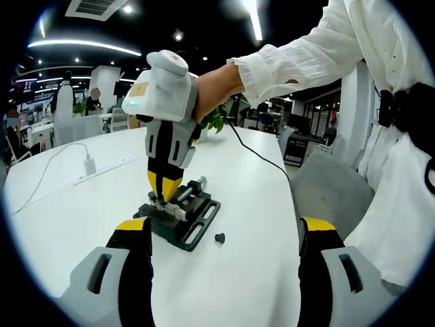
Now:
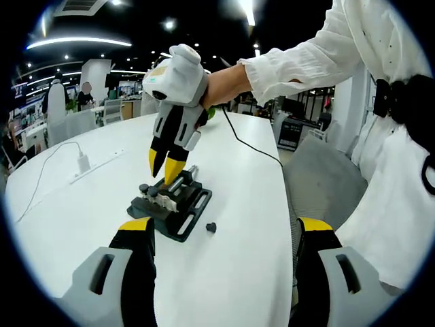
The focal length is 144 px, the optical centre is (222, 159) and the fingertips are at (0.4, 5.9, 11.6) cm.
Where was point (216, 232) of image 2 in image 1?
[224, 242]
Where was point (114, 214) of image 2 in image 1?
[119, 217]
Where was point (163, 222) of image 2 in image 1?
[172, 230]
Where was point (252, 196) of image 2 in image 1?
[260, 209]
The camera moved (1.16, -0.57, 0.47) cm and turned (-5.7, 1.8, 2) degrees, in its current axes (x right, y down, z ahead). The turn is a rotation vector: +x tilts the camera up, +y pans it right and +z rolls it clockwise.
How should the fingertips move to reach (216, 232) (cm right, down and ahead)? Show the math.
In image 1: (224, 242)
Lens distortion: too large to triangulate
Depth: about 23.4 cm
Right of the camera: about -1.2 cm
Down from the camera: about 13.0 cm
From the fingertips = (right, down, depth) - fingertips = (-1.2, 13.0, 23.4) - (0.4, 5.9, 11.6) = (-1.6, 7.1, 11.8) cm
Between the fingers? no
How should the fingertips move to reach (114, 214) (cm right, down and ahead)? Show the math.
In image 1: (119, 217)
Lens distortion: too large to triangulate
Depth: about 21.4 cm
Right of the camera: about -21.9 cm
Down from the camera: about 11.2 cm
From the fingertips = (right, down, depth) - fingertips = (-21.9, 11.2, 21.4) - (0.4, 5.9, 11.6) = (-22.3, 5.3, 9.8) cm
Between the fingers? no
